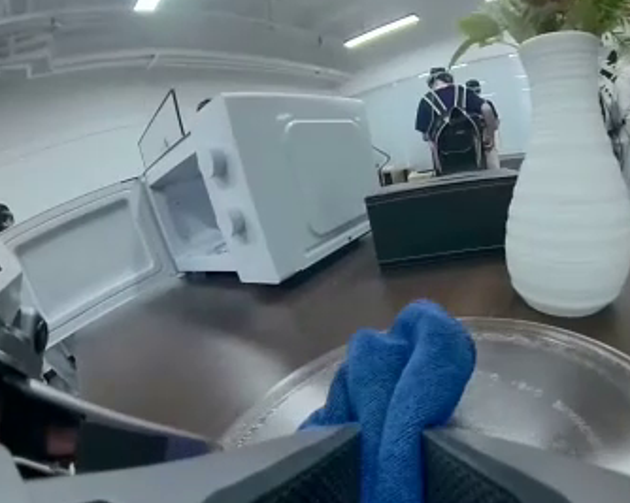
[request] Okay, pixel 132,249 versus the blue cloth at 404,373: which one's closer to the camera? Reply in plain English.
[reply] Of pixel 132,249 and the blue cloth at 404,373, the lower depth value goes to the blue cloth at 404,373.
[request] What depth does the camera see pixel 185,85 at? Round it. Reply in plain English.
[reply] The depth of pixel 185,85 is 3.64 m.
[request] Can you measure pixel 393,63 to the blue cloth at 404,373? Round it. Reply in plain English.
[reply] Straight-line distance, pixel 393,63 to the blue cloth at 404,373: 5.98 m.
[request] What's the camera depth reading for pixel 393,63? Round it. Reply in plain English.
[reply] Pixel 393,63 appears at a camera distance of 4.73 m.
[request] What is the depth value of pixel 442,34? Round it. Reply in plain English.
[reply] The camera sees pixel 442,34 at a depth of 4.01 m.
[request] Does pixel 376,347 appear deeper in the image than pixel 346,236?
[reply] No
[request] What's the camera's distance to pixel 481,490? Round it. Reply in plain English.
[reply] Pixel 481,490 is at a depth of 0.05 m.
